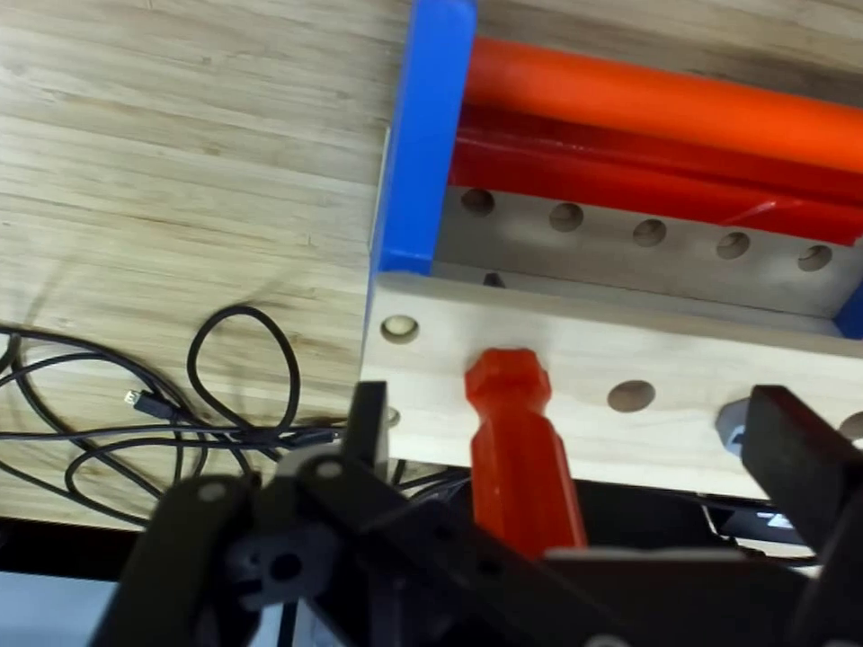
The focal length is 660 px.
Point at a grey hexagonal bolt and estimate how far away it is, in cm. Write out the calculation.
Location: (725, 428)
Opposite edges: (726, 449), (734, 401)
Size in the image = sqrt((734 - 726)^2 + (449 - 401)^2) = 49 px
True size ≈ 1.5 cm
Distance from the camera = focal length * true size / size in the image = 660 * 1.5 / 49 = 20.2 cm
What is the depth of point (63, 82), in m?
0.258
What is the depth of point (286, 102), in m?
0.265
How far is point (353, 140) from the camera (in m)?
0.276
